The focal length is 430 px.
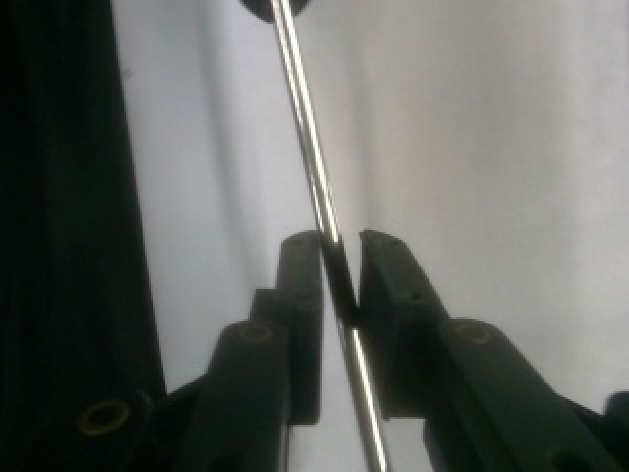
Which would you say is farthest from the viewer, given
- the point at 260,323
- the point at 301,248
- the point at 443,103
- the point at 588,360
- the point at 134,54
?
the point at 588,360

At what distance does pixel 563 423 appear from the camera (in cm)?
5.1

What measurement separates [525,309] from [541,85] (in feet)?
0.32

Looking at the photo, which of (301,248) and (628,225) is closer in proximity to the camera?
(301,248)

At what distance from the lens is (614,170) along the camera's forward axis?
7.51 inches

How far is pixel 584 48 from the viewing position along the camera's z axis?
0.602 feet

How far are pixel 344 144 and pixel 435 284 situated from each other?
0.07 m

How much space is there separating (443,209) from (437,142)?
2.8 cm

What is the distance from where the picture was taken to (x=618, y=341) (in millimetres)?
198

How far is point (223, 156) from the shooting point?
162 mm

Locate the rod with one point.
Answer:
(309,126)

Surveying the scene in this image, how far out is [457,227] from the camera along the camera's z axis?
0.18m

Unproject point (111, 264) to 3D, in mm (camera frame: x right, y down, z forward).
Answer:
(-86, 12, 177)

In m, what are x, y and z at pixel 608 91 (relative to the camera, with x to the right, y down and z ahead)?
(0.127, -0.063, 0.187)

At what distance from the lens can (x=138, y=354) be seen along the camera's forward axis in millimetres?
178

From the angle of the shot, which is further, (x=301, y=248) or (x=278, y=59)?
(x=278, y=59)

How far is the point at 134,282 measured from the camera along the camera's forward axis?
17.3cm

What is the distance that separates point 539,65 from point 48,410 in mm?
285
